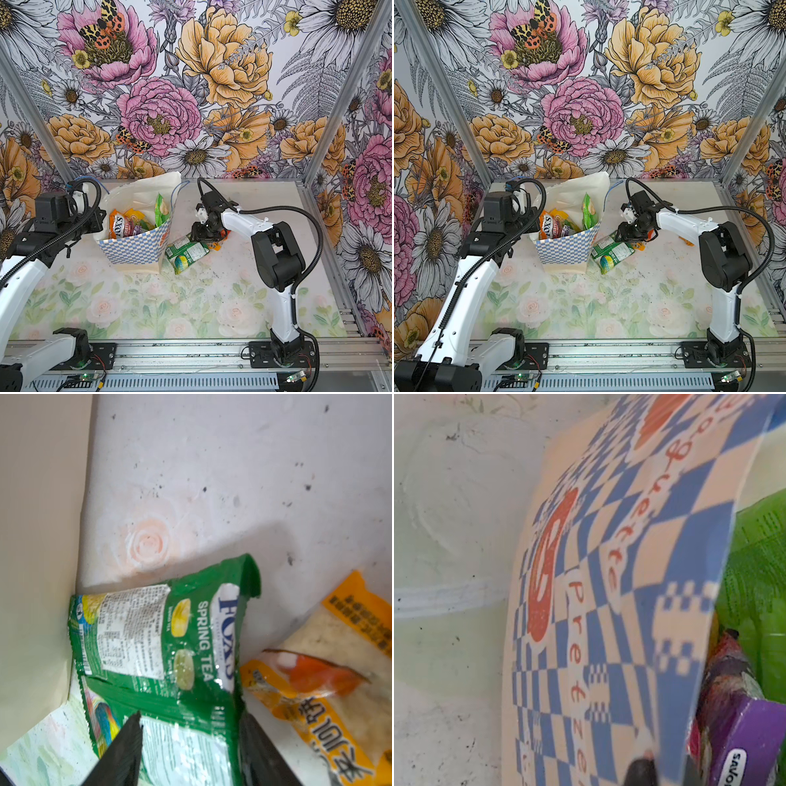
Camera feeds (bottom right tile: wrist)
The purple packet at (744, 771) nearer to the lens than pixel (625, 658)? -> No
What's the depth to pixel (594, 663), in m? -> That's 0.120 m.
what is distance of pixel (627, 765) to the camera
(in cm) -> Roughly 9.9 cm.
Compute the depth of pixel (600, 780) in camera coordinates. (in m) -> Depth: 0.115 m.
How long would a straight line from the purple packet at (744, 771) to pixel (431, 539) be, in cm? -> roughly 25.0 cm
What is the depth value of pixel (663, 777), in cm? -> It's about 9.1 cm away.
